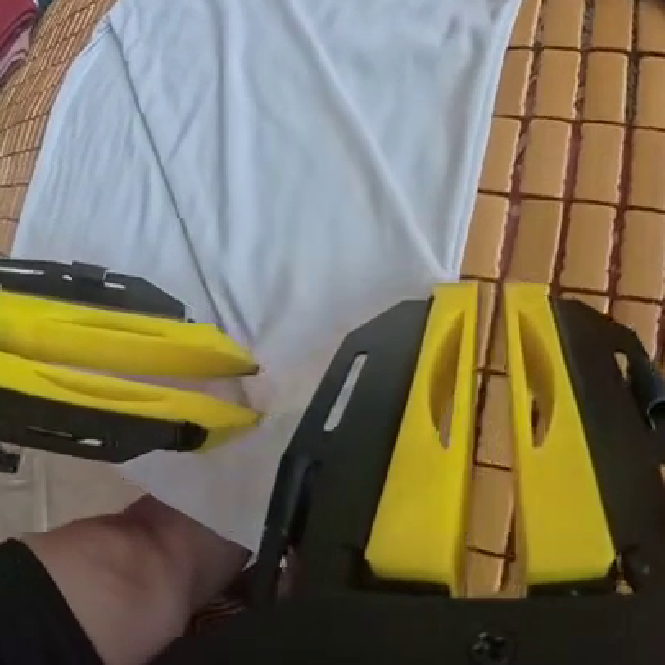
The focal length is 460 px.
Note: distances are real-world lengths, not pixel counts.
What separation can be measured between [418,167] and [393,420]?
0.496 ft

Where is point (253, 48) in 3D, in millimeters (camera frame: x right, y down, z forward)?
(-64, -181, 275)

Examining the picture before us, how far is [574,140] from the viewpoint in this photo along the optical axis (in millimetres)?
164

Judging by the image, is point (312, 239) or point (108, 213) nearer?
point (312, 239)

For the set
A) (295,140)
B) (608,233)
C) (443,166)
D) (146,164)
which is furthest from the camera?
(146,164)

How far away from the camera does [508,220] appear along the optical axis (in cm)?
17.7

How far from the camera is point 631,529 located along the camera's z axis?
5.4cm

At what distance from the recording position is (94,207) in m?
0.35

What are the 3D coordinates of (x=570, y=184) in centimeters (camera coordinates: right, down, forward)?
(9.6, -6.2, 16.5)

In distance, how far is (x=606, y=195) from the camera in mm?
155

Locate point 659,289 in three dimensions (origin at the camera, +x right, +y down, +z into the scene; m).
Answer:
(0.122, -0.015, 0.143)

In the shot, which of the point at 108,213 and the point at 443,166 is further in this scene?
the point at 108,213

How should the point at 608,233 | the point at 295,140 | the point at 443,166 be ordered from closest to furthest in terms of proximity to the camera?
the point at 608,233 → the point at 443,166 → the point at 295,140

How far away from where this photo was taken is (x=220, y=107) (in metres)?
0.28

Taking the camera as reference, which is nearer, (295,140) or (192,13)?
(295,140)

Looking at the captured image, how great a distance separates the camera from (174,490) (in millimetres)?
275

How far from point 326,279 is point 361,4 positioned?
16.9 centimetres

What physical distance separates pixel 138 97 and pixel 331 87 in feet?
0.65

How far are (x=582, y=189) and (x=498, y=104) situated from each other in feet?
0.19

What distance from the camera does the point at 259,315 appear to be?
0.24m

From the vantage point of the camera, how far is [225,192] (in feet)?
0.87

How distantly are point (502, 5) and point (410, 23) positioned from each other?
52 mm

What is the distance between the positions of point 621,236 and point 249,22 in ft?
0.93
